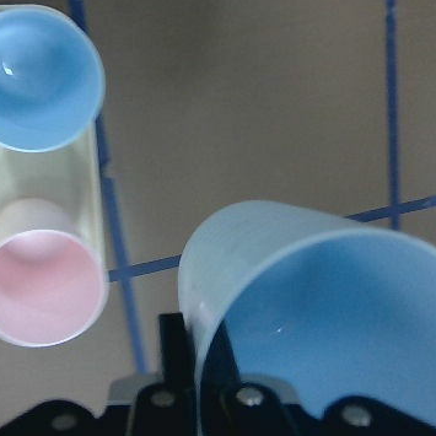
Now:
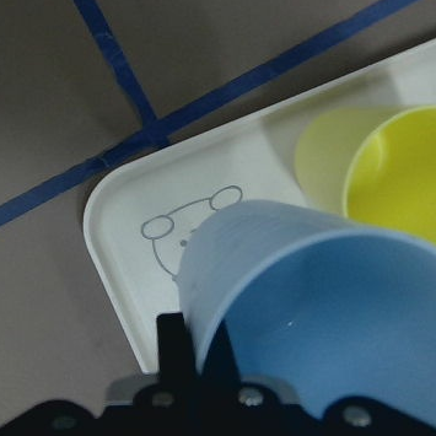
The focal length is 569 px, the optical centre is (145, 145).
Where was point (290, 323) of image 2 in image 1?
out of view
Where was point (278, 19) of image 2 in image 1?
out of view
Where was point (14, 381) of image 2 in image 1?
out of view
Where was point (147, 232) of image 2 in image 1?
out of view
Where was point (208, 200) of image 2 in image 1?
out of view
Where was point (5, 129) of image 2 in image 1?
out of view
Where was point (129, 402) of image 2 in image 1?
on the gripper
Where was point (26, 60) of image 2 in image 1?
out of view
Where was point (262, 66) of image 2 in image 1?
out of view
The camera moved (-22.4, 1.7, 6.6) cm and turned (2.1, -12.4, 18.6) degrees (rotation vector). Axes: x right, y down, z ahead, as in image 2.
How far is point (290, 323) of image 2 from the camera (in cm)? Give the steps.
Same point in image 1: out of view, so can't triangulate
Depth ≈ 21.4 cm
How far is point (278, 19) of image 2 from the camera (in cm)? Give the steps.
Same point in image 1: out of view, so can't triangulate
Depth ≈ 30.5 cm
